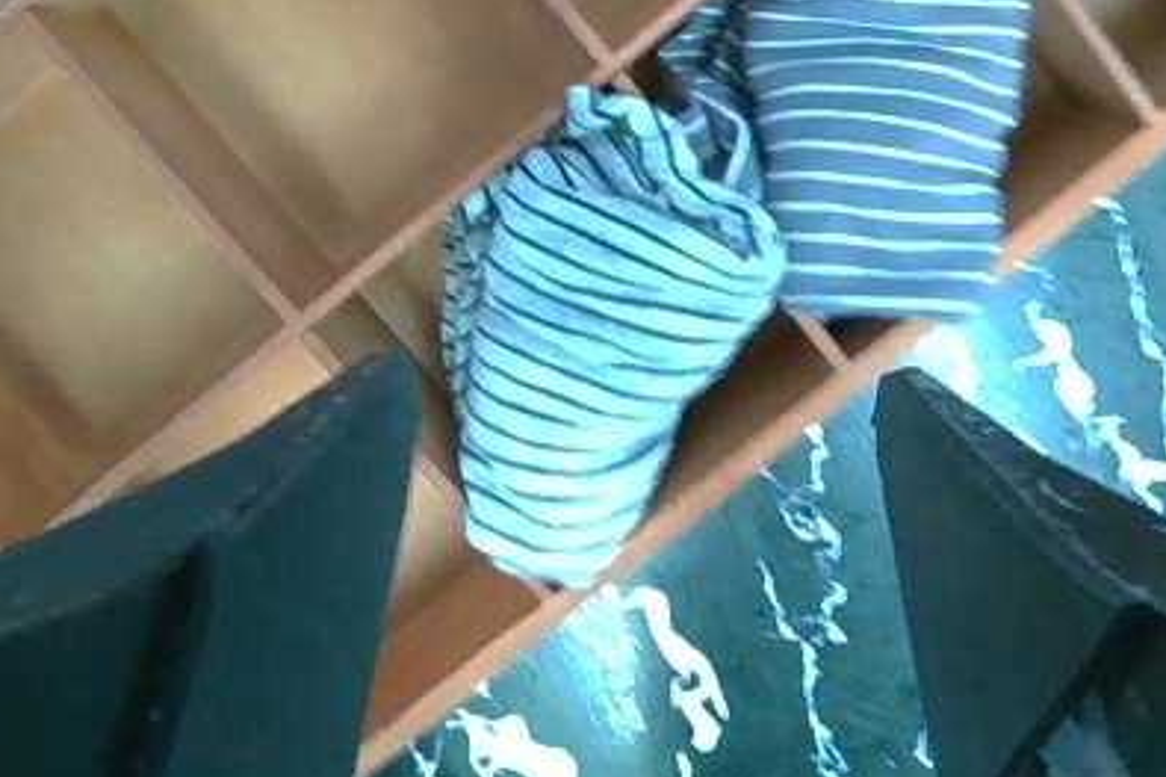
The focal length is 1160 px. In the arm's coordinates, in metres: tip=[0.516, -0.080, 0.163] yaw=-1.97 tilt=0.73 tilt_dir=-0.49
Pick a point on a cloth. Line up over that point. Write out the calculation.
Cloth: at (615, 267)
Spot straight below the gripper: (617, 273)
Error right in the image: about 0.000 m
Error up in the image: about 0.001 m
Image right, in the arm's axes = (cos(yaw), sin(yaw)) = (cos(-1.97), sin(-1.97)) = (-0.389, -0.921)
Image up, in the arm's axes = (-sin(yaw), cos(yaw)) = (0.921, -0.389)
Move = error right * image right + error up * image up = 0.000 * (-0.389, -0.921) + 0.001 * (0.921, -0.389) = (0.001, 0.000) m
New position = tip + move = (0.516, -0.080) + (0.001, 0.000) = (0.517, -0.080) m
Length of the move = sqrt(0.001^2 + 0.000^2) = 0.001 m
Lined up before the move (within 0.02 m)? 0.001 < 0.02, so yes
